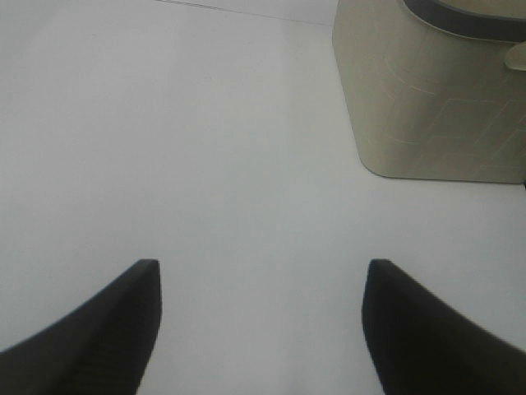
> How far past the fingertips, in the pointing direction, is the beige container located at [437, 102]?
29.4 cm
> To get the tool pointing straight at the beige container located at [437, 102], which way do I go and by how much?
17.4 cm to the right / 0.3 cm up
